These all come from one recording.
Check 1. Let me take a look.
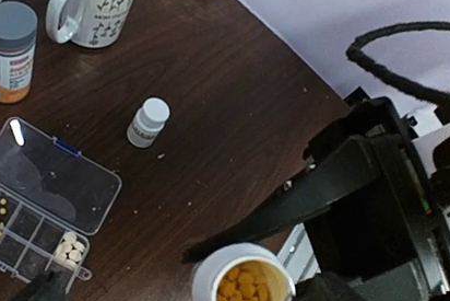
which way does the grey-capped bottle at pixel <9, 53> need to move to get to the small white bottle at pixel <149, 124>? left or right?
Right
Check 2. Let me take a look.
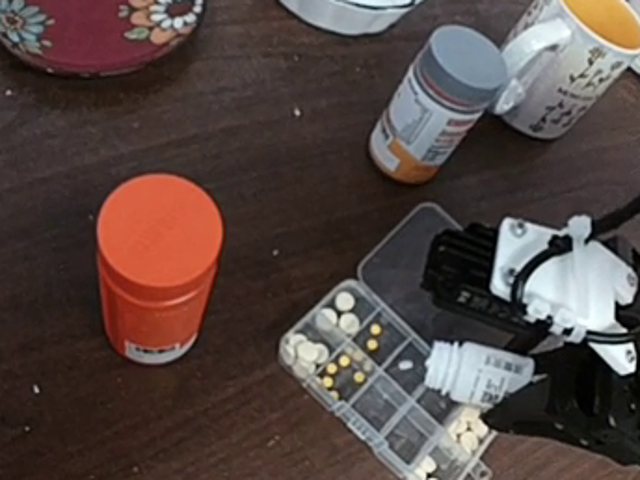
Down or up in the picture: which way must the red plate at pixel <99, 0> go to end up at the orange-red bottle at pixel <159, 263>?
Down
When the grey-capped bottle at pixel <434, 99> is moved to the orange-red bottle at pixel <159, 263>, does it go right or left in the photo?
Left
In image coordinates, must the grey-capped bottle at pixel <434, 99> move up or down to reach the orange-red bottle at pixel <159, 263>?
Down
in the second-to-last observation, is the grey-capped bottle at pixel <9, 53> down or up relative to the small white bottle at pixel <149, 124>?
Up
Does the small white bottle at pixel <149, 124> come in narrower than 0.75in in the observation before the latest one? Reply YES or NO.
NO
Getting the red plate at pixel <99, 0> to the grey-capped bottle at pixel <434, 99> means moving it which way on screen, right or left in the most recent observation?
Right
